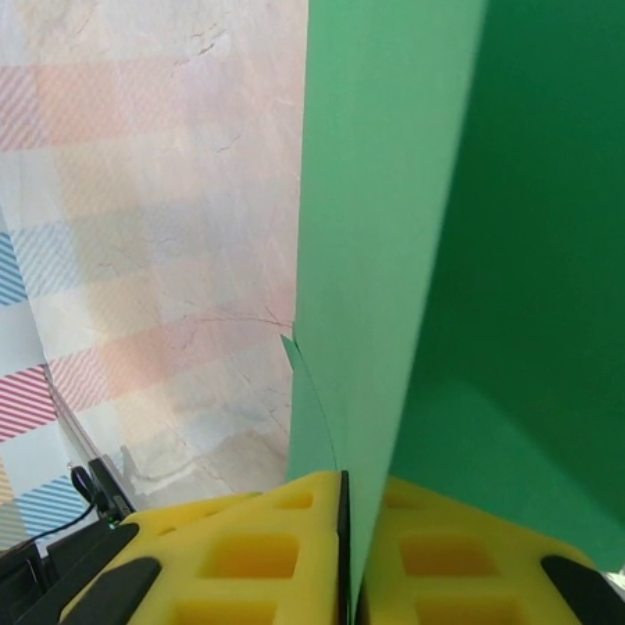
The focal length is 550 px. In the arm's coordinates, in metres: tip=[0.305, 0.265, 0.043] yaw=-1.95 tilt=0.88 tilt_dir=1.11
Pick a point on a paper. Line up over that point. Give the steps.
Paper: at (570, 236)
Where the gripper would land: (447, 438)
Error right in the image ≈ 0.018 m
Error up in the image ≈ 0.046 m
Image right, in the arm's axes = (cos(yaw), sin(yaw)) = (cos(-1.95), sin(-1.95)) = (-0.370, -0.929)
Image up, in the arm's axes = (-sin(yaw), cos(yaw)) = (0.929, -0.370)
Move = error right × image right + error up × image up = 0.018 × (-0.370, -0.929) + 0.046 × (0.929, -0.370) = (0.036, -0.034) m
New position = tip + move = (0.305, 0.265) + (0.036, -0.034) = (0.341, 0.231) m
Distance to move = √(0.036² + (-0.034)²) = 0.050 m
Lined up before the move (within 0.02 m)? 0.050 ≥ 0.02, so no
